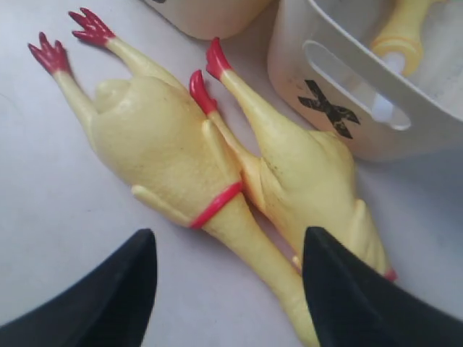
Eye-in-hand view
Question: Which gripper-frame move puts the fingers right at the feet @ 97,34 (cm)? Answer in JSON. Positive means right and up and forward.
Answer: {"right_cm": -12.2, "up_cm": 6.5, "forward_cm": 25.5}

